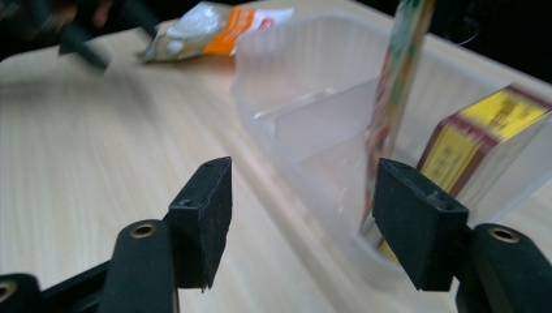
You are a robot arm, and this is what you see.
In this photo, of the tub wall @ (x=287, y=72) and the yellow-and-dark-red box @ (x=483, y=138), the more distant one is the tub wall.
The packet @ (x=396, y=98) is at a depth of 15.6 centimeters.
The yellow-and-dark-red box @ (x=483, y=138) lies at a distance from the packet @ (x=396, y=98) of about 4.9 centimeters.
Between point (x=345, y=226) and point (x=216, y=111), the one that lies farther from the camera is point (x=216, y=111).
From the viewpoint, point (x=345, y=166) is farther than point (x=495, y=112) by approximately 14.4 centimeters.
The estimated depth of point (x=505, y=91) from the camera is 14.0 centimeters.
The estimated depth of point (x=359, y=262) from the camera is 19.5 centimeters.
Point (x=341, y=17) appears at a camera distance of 29.0 centimeters.
